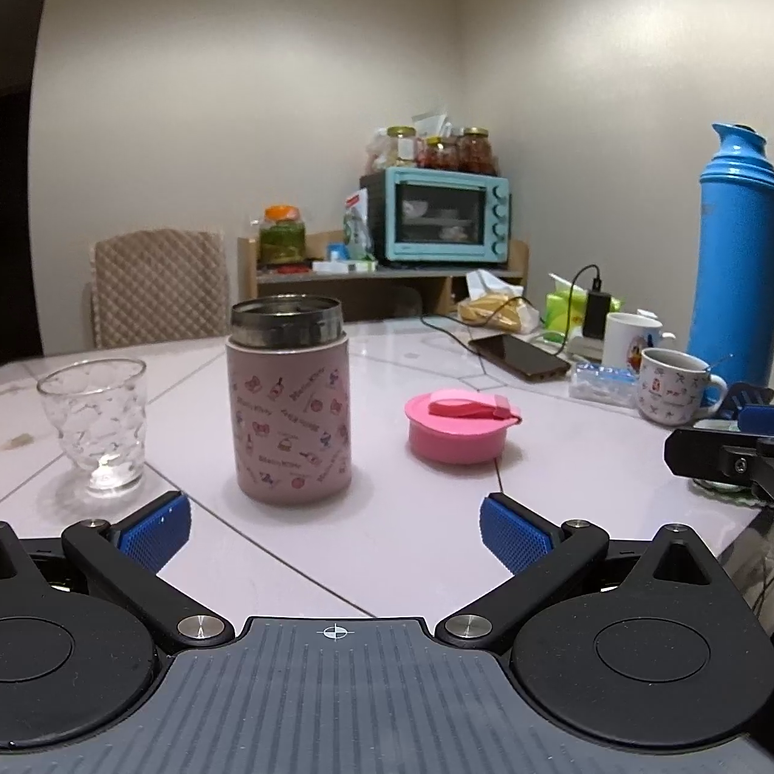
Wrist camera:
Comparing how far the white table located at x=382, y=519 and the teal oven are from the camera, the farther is the teal oven.
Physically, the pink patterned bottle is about 14.9 centimetres in length.
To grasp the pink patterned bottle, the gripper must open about 7.9 centimetres.
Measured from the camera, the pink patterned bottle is 28.0 centimetres away.
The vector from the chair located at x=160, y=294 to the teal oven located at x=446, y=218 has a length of 91.7 centimetres.
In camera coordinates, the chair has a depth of 128.0 centimetres.
